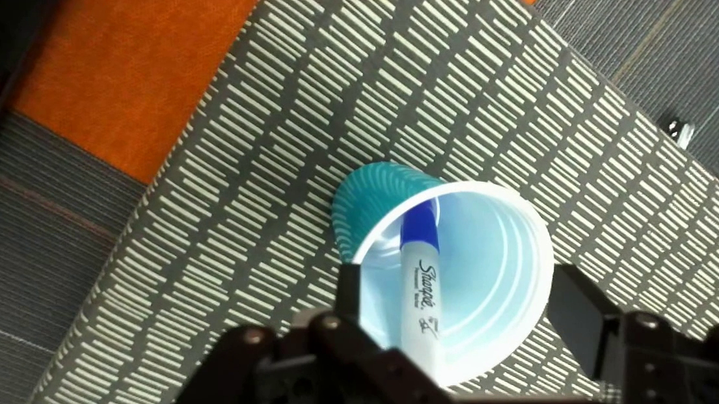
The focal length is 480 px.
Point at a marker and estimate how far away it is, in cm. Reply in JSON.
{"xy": [421, 293], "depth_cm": 22.7}
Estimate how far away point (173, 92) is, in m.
0.72
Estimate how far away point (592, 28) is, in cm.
91.4
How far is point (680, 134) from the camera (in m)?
1.03
